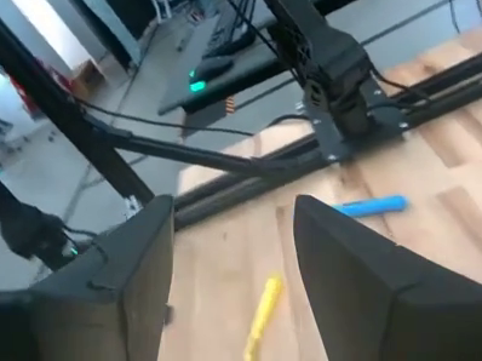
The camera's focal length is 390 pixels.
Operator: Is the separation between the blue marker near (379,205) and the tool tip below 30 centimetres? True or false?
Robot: False
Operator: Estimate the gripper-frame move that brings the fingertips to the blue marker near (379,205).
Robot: 21.2 centimetres right, then 18.4 centimetres down, then 33.2 centimetres forward
